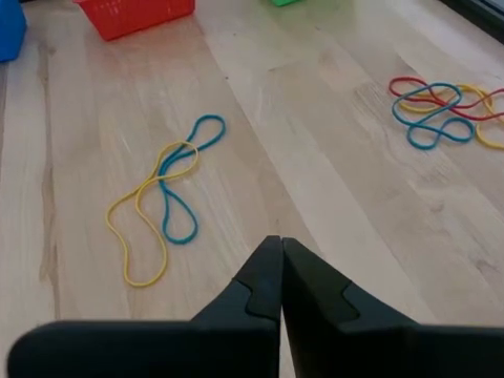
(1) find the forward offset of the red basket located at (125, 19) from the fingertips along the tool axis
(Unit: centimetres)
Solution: Around 36.5cm
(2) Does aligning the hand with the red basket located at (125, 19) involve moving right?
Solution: No
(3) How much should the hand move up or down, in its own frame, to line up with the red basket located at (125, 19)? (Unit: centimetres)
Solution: Up by 10.6cm
